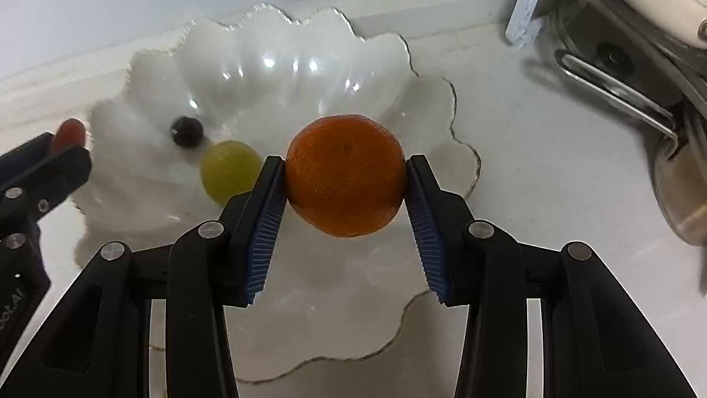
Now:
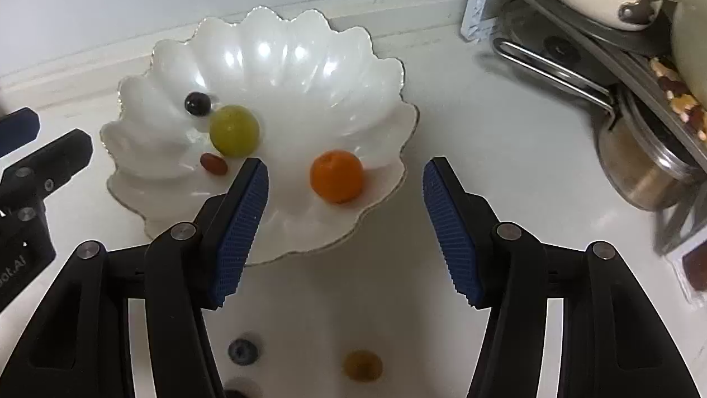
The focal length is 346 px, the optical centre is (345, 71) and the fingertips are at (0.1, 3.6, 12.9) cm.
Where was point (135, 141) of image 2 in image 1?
[110, 183]
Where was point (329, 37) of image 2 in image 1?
[353, 44]
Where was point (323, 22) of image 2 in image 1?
[345, 25]
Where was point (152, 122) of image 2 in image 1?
[131, 156]
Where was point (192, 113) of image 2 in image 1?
[180, 145]
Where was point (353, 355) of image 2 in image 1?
out of view
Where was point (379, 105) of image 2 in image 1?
[421, 138]
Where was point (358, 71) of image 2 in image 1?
[391, 88]
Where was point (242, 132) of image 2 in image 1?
[241, 174]
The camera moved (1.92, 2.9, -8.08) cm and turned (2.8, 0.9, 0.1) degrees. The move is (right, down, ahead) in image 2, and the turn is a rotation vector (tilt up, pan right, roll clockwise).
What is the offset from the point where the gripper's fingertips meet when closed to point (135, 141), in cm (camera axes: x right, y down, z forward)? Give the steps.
Match in image 1: (110, 183)
Lens distortion: too large to triangulate
Estimated depth ≈ 27.9 cm
Right of the camera ≈ -20.0 cm
Down from the camera ≈ 6.6 cm
From the fingertips = (right, down, depth) - fingertips = (-20.0, 6.6, 27.9) - (0.1, 3.6, 12.9) = (-20.1, 3.0, 15.0) cm
Would the fingertips close on that exact spot? no
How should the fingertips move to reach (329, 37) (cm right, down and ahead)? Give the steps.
Match in image 1: (353, 44)
Lens distortion: small
Without the rotation = (353, 44) rotated by (-2.8, -0.9, -0.1) degrees = (348, 61)
Disparity in y = 61 - 37 = 24 px
Pixels from centre = 61 - 71 = -10 px
Depth = (focal length × move down - pixels from centre × move ahead) / disparity = (346 × 2.9 - (-10) × (-8.08)) / 24 = (1003.4 - 80.8) / 24 = 922.6 / 24 = 38.4 cm
Right of the camera = (x - centre x) × depth / focal length = (329 - 345) × 38.4 / 346 = -1.8 cm
Down from the camera = (y - centre y) × depth / focal length = (37 - 71) × 38.4 / 346 = -3.8 cm
From the fingertips = (right, down, depth) - fingertips = (-1.8, -3.8, 38.4) - (0.1, 3.6, 12.9) = (-1.9, -7.4, 25.5) cm
Would the fingertips close on that exact spot? no
